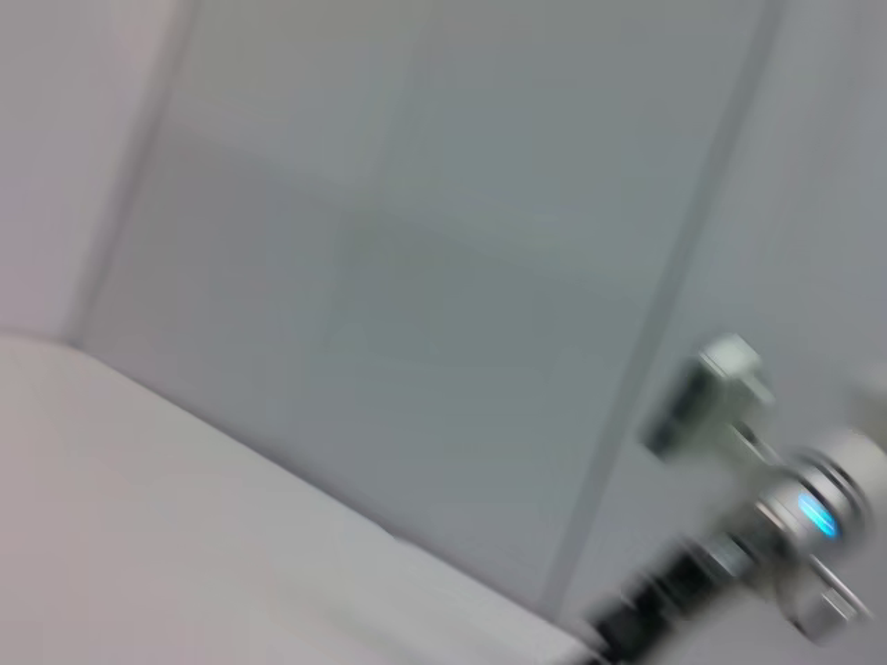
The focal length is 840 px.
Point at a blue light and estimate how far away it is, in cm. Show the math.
Position in the image: (808, 504)
Edge pixels: (800, 495), (836, 533)
Size in pixels = sqrt((836 - 800)^2 + (533 - 495)^2) = 52 px
Physical size ≈ 2.8 cm
Depth = focal length * physical size / size in pixels = 840 * 2.8 / 52 = 45.2 cm
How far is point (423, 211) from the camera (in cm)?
100.6
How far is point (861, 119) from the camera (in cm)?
83.1
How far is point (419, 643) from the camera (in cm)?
66.9
